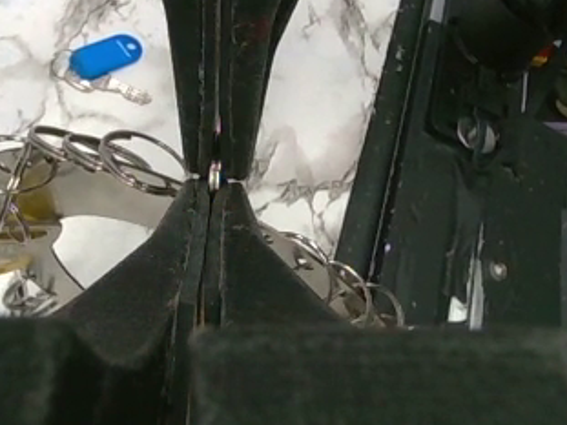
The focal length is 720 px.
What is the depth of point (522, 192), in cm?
48.9
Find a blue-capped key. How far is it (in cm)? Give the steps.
Location: (121, 50)
Endpoints: (72, 68), (141, 45)
Span in the image = √((141 − 72)² + (68 − 45)²) = 73 px
Real span ≈ 4.6 cm
Distance from the camera = focal length × real span / span in the image = 720 × 4.6 / 73 = 45.4 cm
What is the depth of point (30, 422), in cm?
3.5
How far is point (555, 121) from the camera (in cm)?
54.1
